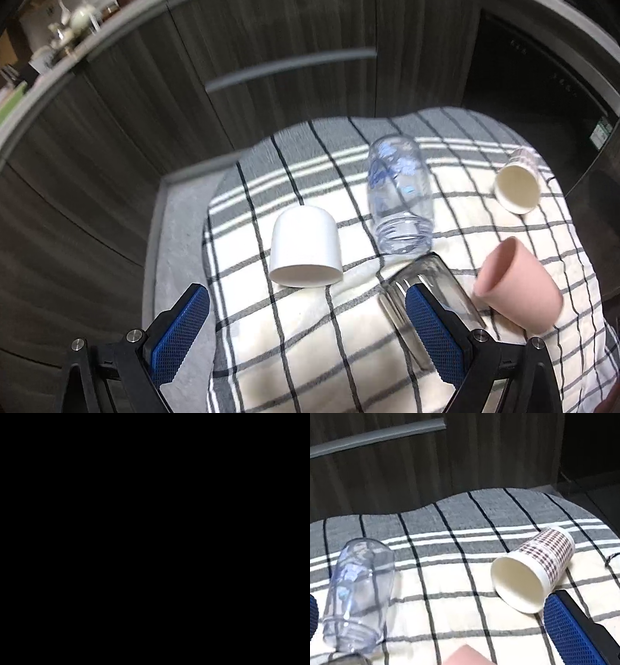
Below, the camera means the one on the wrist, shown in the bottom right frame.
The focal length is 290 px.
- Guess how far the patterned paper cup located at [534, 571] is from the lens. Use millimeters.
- about 280 mm
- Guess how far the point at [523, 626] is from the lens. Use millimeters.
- about 311 mm
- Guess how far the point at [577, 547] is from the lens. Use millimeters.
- about 384 mm
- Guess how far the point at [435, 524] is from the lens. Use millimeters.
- about 432 mm
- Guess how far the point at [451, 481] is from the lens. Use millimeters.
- about 993 mm
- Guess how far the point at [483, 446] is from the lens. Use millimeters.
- about 927 mm
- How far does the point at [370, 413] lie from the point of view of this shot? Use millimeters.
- about 749 mm
